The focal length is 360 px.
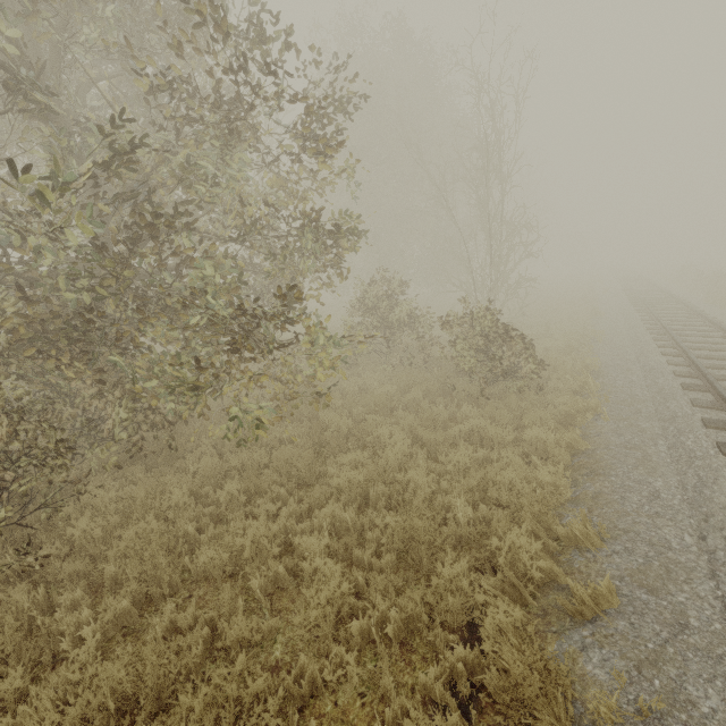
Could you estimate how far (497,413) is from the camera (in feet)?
24.2

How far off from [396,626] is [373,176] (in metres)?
21.2

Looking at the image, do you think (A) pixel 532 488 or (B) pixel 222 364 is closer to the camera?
(A) pixel 532 488

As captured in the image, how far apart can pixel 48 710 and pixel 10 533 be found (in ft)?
10.1

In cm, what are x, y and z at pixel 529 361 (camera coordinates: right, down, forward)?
(412, -4, 900)

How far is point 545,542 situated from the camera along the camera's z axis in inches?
174

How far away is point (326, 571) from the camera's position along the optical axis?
13.1 ft

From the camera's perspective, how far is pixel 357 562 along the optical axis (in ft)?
15.1

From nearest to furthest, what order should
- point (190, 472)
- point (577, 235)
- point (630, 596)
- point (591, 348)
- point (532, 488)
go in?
point (630, 596) → point (532, 488) → point (190, 472) → point (591, 348) → point (577, 235)

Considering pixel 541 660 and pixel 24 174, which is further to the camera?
pixel 24 174

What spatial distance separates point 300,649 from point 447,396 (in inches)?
279

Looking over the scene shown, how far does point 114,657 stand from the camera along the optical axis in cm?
349

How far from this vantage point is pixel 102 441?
6996mm

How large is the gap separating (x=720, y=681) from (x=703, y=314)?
1632 centimetres

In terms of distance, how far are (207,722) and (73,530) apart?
324 centimetres

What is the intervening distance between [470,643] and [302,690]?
167 cm

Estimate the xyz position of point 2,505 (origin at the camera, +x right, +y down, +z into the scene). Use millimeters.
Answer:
(-5128, 2027, 5168)

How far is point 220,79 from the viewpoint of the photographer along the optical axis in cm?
474

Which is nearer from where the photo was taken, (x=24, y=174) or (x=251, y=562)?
(x=24, y=174)

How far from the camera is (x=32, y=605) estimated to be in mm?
3986

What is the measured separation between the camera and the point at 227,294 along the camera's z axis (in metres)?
5.69

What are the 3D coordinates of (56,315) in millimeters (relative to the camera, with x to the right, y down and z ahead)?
(-4520, -694, 5348)

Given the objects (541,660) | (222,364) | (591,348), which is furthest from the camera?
(591,348)
